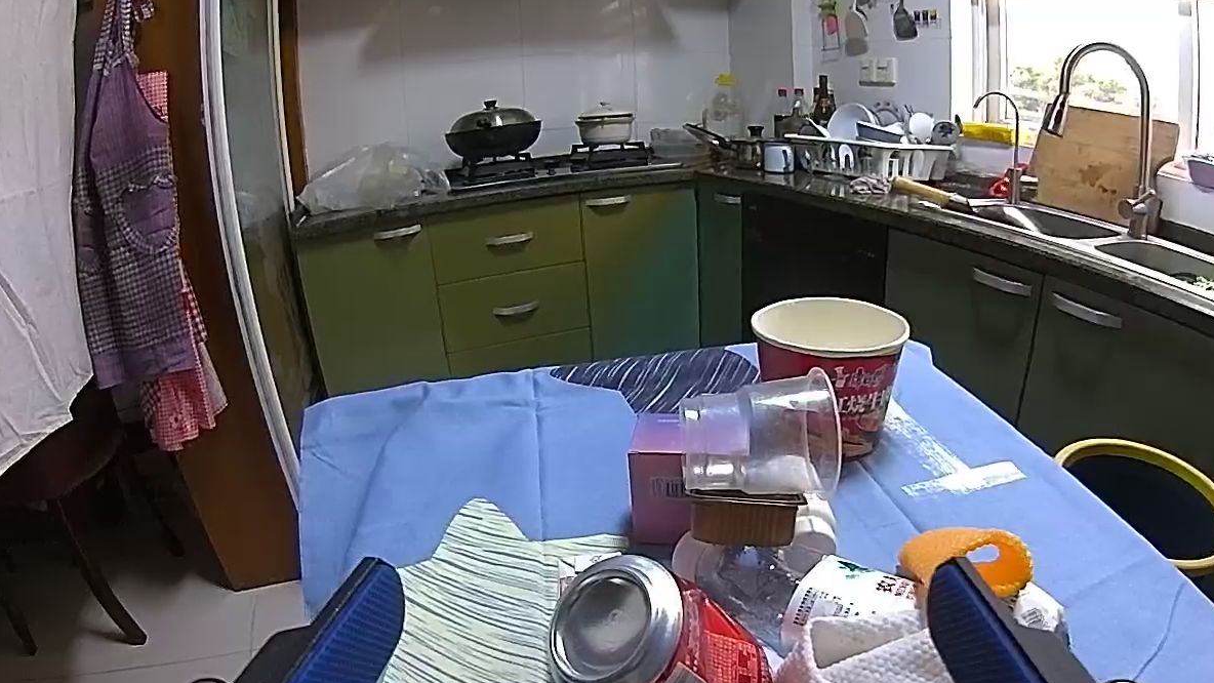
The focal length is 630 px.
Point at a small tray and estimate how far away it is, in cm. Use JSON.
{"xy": [743, 520], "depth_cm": 33.5}
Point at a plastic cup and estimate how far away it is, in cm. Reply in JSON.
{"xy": [762, 436], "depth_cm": 33.6}
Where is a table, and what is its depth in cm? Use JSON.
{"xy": [423, 456], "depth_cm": 53.4}
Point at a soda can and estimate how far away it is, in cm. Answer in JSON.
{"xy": [659, 656], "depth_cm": 21.3}
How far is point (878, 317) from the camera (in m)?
0.539
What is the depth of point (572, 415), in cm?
58.9
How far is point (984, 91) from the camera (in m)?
1.543
